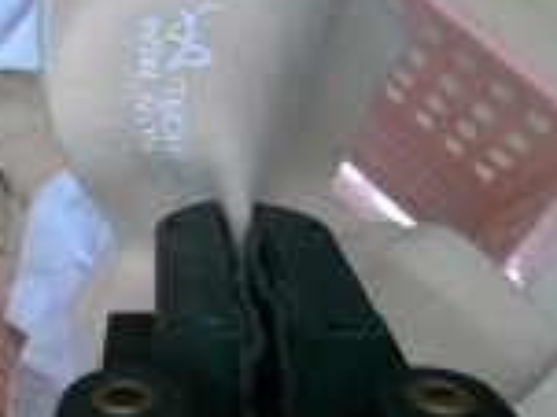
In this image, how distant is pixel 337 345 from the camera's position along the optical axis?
7.7 centimetres

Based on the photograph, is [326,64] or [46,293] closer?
[326,64]

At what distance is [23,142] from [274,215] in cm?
21.8

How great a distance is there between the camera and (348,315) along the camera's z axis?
0.081m

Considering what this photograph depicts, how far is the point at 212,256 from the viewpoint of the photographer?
0.093m

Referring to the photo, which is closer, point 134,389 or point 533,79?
point 134,389

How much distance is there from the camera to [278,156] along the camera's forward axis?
0.132 meters

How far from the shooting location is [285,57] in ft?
0.408

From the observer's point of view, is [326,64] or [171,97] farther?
[326,64]

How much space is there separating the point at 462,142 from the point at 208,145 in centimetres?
20.7

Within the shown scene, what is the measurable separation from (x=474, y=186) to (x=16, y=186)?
177mm

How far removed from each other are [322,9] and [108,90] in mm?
36

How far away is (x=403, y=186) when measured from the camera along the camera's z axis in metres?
0.333

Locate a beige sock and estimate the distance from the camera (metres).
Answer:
(197, 38), 0.121 metres

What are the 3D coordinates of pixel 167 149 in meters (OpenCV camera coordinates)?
(-0.017, -0.009, 0.121)

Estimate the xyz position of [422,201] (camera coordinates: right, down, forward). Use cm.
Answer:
(5.6, -0.3, 33.2)

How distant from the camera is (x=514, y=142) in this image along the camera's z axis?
0.288 metres

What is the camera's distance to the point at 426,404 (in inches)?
2.88
